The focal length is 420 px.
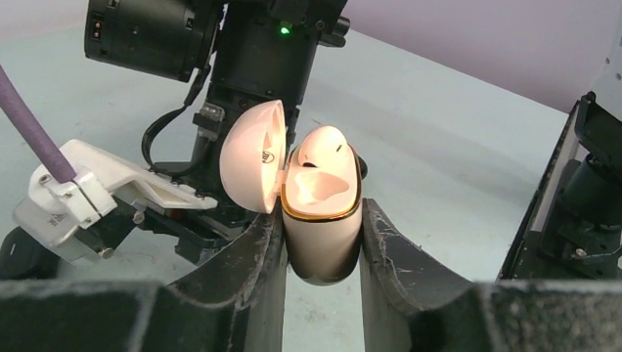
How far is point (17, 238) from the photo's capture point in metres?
0.33

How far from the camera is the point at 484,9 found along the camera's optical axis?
0.69 m

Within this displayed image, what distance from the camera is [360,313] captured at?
33.6 cm

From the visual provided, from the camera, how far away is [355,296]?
347 millimetres

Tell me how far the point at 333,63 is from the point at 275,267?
2.049 ft

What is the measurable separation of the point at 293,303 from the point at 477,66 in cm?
60.2

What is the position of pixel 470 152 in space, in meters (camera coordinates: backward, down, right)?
(-0.527, -0.031, 0.205)

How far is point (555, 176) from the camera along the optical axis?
1.636 ft

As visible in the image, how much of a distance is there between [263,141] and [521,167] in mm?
490

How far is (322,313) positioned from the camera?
0.33 m

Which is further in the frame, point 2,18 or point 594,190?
point 2,18

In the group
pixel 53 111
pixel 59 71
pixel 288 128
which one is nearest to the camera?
pixel 288 128

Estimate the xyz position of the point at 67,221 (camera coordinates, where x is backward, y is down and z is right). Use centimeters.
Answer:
(-18.1, 1.9, -10.1)

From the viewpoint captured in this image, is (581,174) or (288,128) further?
(581,174)

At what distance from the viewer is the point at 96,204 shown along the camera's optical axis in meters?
0.18

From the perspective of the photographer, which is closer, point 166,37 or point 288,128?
point 166,37

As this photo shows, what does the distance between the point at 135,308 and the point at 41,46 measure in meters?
0.70

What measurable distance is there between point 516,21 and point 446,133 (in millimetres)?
285

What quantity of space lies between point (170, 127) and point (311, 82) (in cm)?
22.2

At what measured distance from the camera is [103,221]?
7.29 inches

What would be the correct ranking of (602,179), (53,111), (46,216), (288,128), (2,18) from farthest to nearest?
(2,18)
(53,111)
(602,179)
(288,128)
(46,216)

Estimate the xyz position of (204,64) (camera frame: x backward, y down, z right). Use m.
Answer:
(-0.226, -0.060, -0.057)

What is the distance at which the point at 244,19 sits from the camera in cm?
22.2
